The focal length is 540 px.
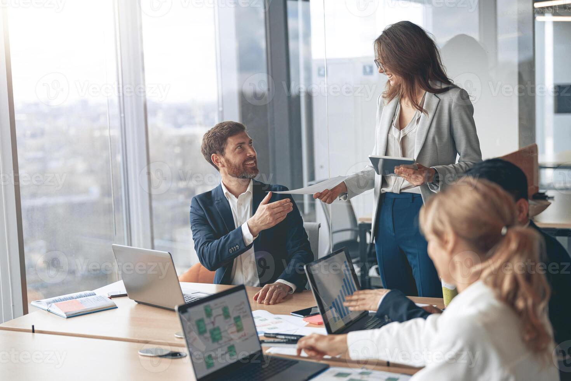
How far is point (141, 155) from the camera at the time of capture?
14.4 feet

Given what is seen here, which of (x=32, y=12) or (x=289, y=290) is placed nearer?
(x=289, y=290)

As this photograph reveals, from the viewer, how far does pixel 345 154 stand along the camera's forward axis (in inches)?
159

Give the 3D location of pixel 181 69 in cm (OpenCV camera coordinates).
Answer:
(-86, -101, 454)

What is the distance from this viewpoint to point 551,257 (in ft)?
4.73

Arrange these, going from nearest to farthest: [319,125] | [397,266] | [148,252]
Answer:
[148,252], [397,266], [319,125]

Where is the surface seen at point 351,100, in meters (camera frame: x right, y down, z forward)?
(0.48, -0.65, 3.96)

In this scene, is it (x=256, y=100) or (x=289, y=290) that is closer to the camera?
(x=289, y=290)

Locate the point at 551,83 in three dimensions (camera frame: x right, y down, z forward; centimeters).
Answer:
(161, -65, 331)

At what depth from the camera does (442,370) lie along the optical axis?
3.37 feet

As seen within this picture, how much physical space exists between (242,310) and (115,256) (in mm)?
890

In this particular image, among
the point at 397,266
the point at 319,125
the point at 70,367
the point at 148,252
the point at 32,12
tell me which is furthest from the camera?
the point at 319,125

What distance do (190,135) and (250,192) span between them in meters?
2.20

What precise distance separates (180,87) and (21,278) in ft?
6.62

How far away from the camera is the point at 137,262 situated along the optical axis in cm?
208

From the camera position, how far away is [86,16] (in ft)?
13.0

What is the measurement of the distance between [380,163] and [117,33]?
2.93 m

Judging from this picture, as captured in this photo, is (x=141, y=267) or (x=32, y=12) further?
(x=32, y=12)

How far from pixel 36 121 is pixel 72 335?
2.06 metres

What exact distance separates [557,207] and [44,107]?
330 centimetres

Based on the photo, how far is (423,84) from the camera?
2379 mm

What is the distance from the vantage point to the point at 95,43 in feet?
13.2

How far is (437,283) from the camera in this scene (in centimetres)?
228
